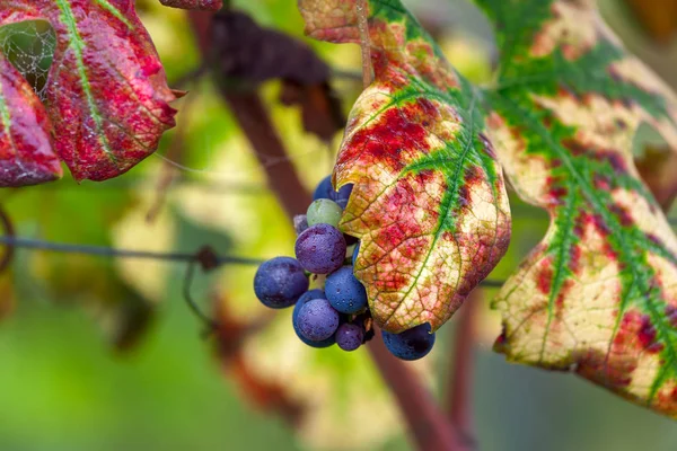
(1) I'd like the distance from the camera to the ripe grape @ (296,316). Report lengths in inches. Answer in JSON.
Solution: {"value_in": 10.9}
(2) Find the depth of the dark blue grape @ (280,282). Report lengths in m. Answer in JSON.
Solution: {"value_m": 0.284}
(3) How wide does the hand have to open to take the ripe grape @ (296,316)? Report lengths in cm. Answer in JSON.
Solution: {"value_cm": 1.3}
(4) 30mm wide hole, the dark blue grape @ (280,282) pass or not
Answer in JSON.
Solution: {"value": true}
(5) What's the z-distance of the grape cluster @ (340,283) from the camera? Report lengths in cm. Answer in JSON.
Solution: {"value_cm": 26.5}
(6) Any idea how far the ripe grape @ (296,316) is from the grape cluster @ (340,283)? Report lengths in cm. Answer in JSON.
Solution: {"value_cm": 1.8}
